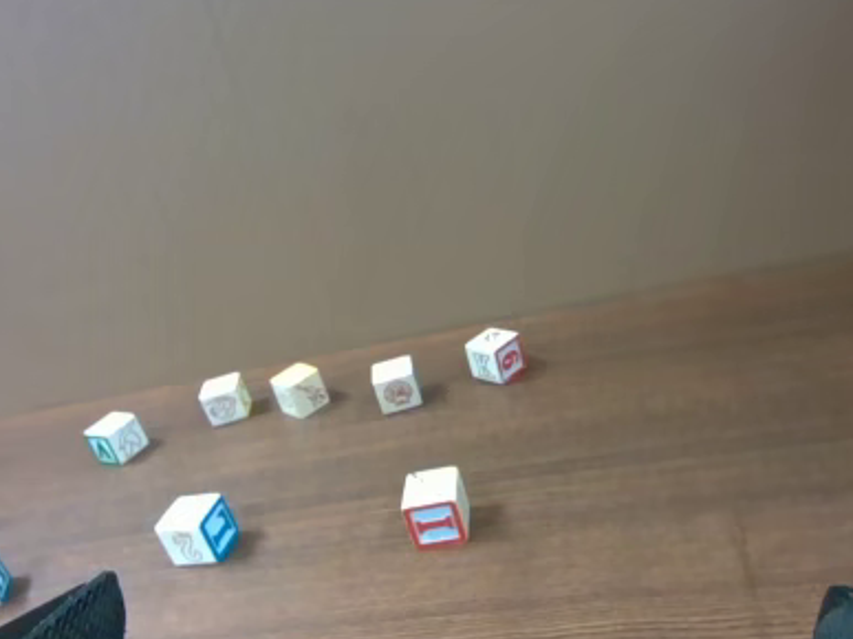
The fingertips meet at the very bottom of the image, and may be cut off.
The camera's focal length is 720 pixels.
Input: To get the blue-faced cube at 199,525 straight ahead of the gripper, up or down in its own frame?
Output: down
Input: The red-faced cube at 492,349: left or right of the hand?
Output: right
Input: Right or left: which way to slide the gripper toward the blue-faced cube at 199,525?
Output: left
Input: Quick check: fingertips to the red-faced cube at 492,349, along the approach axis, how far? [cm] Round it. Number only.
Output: 40
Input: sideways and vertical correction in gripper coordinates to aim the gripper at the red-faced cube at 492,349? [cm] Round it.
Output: right 1; down 14
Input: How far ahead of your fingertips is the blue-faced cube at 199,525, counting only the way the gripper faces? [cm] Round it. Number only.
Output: 26
